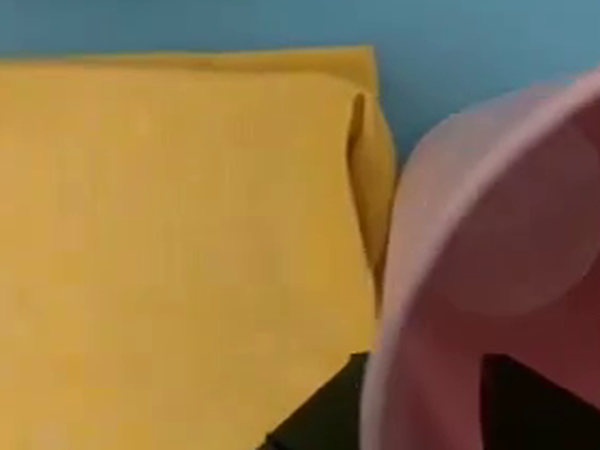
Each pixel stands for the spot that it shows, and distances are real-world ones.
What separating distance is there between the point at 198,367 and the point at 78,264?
0.042 metres

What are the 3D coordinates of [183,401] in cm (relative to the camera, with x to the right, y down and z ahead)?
(-3.1, 4.7, 18.6)

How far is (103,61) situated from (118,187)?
0.111ft

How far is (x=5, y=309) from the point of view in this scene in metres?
0.196

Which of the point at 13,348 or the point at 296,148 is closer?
the point at 296,148

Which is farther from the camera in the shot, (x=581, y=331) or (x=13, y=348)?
(x=13, y=348)

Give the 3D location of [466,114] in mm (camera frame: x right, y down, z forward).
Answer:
(39, -25, 159)

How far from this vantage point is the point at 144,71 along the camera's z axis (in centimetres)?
17.9

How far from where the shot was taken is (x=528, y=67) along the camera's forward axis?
16.9 cm

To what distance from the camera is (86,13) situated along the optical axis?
0.195 meters

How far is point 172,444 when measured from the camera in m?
0.188

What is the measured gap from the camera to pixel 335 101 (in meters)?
0.165

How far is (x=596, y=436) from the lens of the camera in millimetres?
71

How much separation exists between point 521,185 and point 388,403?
0.334 ft

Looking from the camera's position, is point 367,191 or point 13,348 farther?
point 13,348

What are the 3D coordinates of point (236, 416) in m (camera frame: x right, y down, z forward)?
(-0.016, 0.051, 0.182)

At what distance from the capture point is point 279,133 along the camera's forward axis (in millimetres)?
170

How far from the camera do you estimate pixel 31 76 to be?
18.7 cm

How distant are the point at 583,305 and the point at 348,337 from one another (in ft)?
0.188

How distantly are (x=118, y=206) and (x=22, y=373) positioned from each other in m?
0.057

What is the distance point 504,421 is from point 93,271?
130 mm
